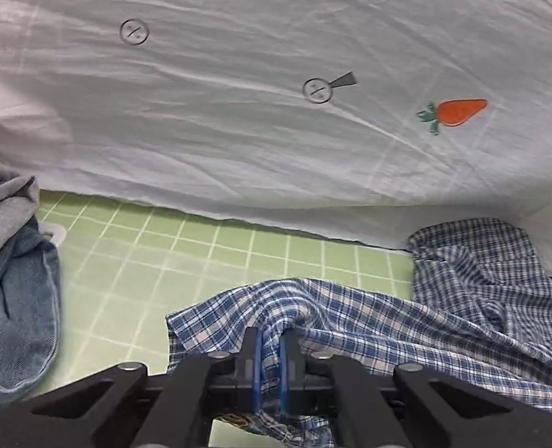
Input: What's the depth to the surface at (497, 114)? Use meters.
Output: Somewhere near 0.364 m.
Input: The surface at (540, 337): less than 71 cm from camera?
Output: yes
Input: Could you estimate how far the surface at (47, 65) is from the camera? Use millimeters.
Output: It's 352 mm away.
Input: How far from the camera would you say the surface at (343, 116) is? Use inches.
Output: Around 15.4 in.
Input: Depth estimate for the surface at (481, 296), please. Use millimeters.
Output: About 390 mm from the camera.
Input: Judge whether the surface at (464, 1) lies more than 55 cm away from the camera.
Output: no
